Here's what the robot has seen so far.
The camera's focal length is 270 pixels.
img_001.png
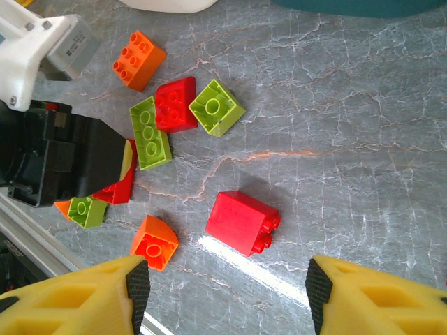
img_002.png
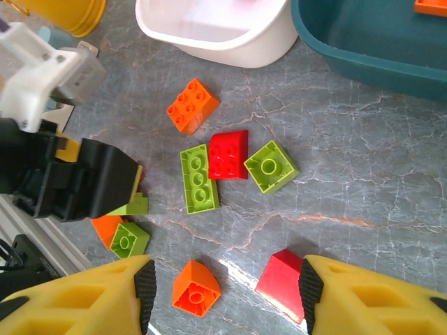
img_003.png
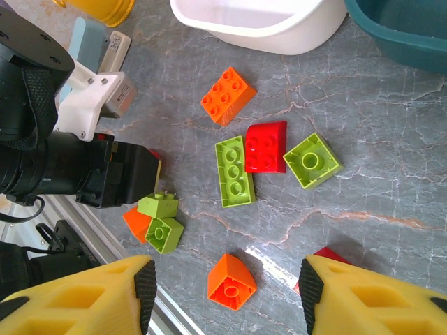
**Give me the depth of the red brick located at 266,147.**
231 mm

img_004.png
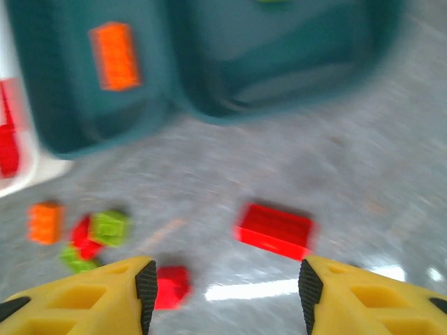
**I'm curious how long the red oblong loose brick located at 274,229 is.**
60 mm

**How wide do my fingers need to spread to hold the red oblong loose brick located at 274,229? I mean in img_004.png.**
37 mm

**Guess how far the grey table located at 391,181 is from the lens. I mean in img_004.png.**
222 mm

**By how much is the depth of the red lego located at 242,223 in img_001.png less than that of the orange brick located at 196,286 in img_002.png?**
55 mm

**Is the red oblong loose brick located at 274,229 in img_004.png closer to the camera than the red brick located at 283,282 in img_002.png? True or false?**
False

